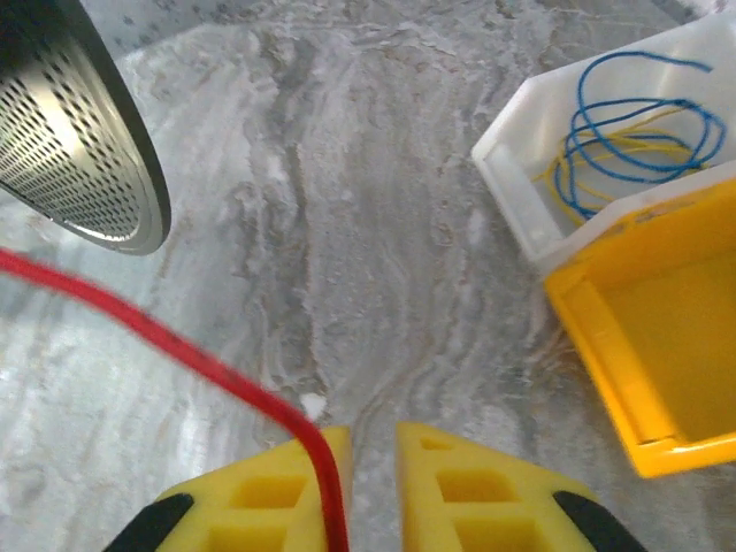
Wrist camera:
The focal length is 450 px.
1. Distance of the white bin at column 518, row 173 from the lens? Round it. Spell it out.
thirty-one centimetres
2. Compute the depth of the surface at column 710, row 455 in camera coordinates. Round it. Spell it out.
twenty centimetres
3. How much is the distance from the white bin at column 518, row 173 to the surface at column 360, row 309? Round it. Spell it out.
fifteen centimetres
